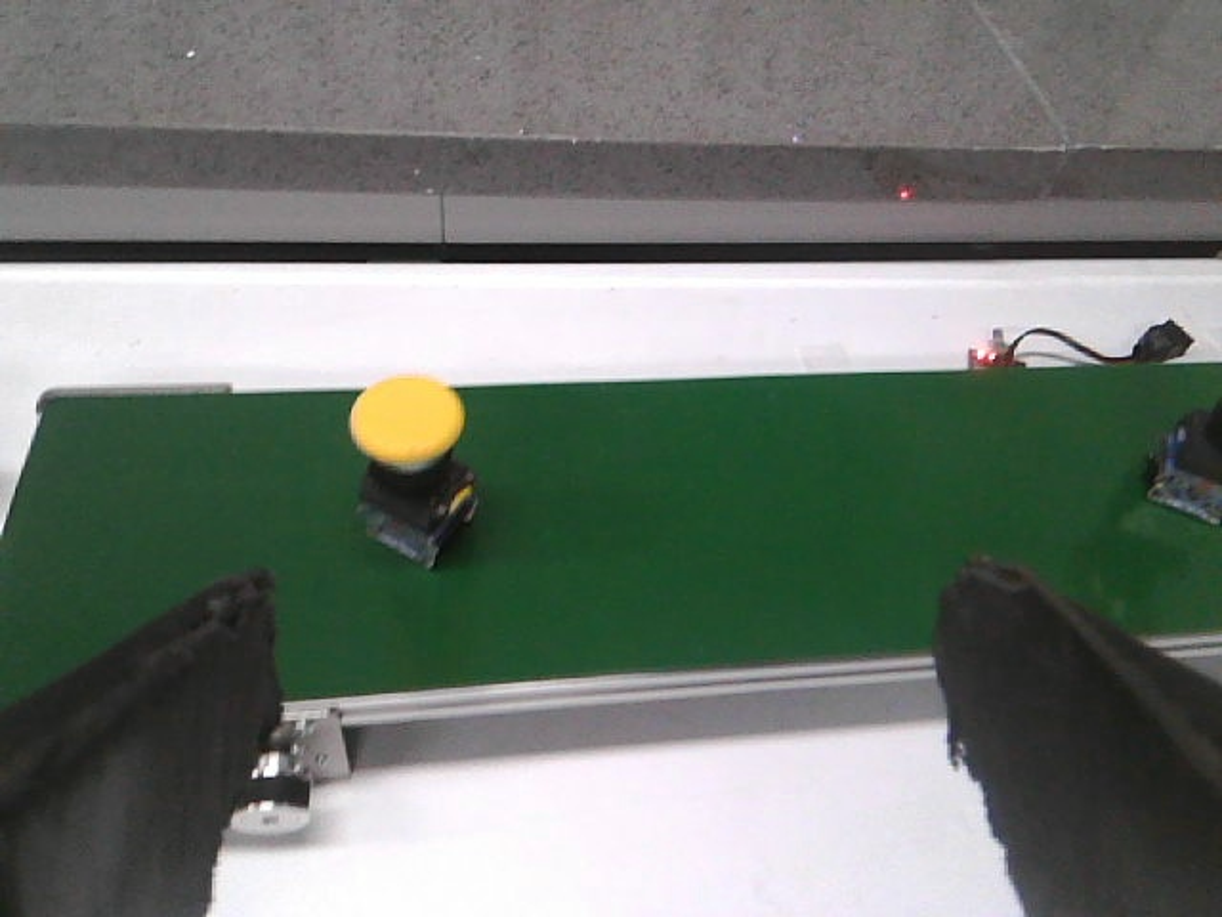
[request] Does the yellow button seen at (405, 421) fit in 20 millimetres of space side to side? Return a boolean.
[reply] False
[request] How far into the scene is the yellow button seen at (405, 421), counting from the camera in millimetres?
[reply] 319 millimetres
